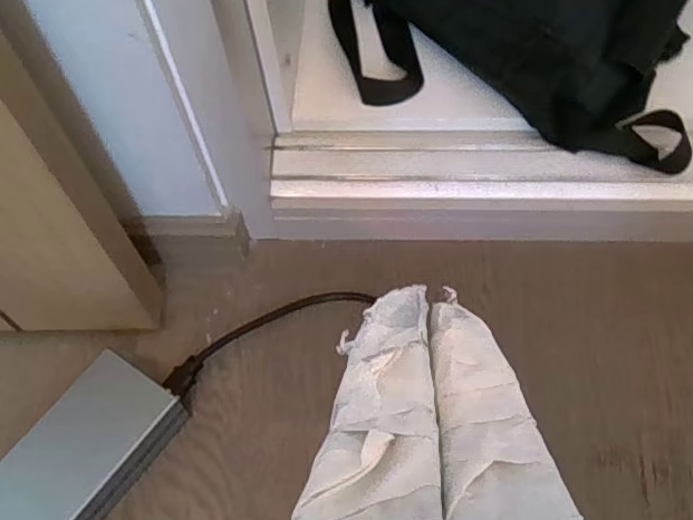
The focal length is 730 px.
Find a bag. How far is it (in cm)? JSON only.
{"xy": [528, 26], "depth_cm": 76.2}
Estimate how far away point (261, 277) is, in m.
0.836
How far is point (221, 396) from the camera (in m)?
0.777
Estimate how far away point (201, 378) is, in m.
0.787
